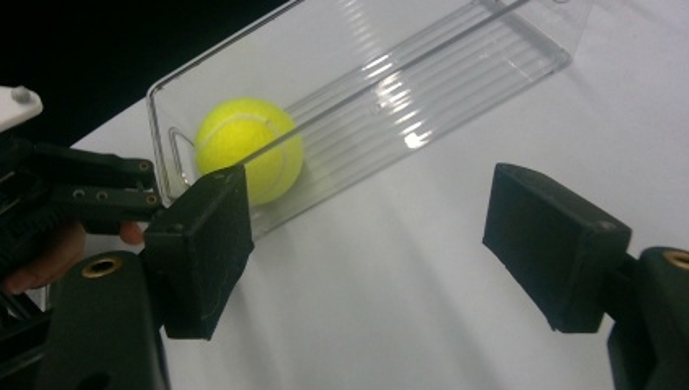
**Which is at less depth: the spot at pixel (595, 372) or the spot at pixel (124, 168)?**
The spot at pixel (595, 372)

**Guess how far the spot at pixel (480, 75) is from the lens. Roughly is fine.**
0.25 meters

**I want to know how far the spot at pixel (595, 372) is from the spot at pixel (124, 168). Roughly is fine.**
0.25 meters

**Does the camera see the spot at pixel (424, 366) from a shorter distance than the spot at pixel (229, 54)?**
Yes

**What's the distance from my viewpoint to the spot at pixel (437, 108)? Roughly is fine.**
0.24 meters

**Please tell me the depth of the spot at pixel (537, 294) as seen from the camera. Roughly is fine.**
0.08 meters

